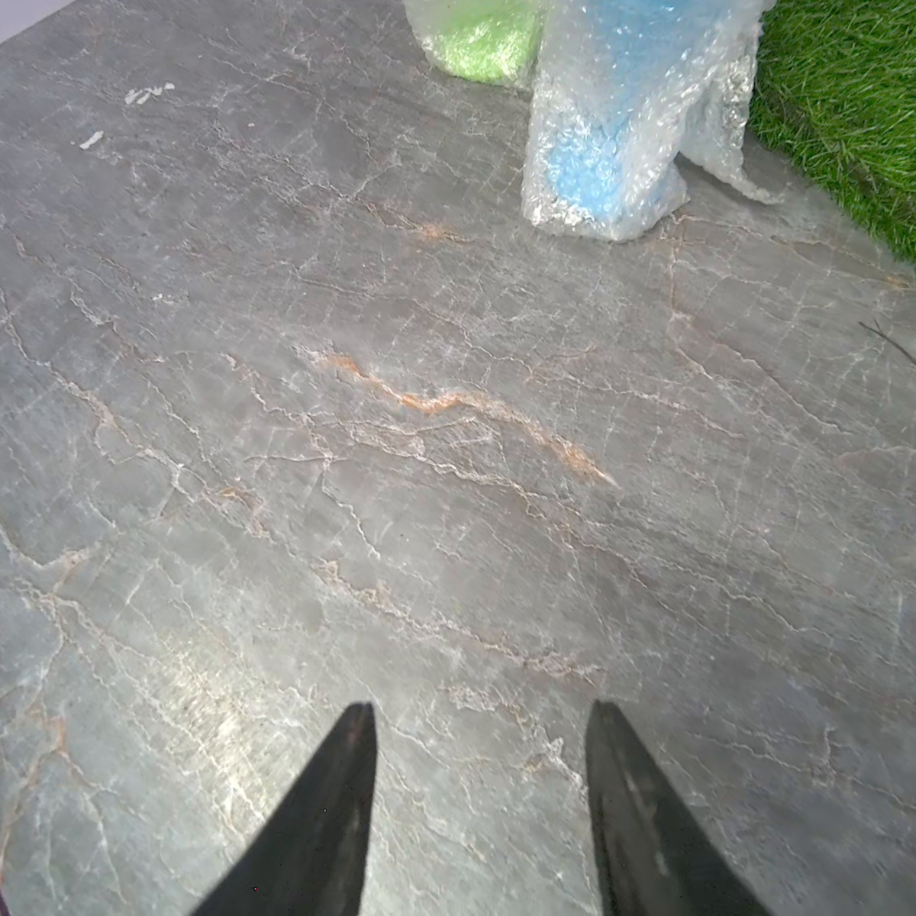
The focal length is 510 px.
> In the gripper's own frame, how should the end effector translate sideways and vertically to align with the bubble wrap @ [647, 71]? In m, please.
right 0.077 m, then up 0.126 m
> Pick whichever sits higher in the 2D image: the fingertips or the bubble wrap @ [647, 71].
the bubble wrap @ [647, 71]
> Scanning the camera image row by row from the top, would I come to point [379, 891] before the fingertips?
no
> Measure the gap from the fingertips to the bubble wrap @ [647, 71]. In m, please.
0.267 m
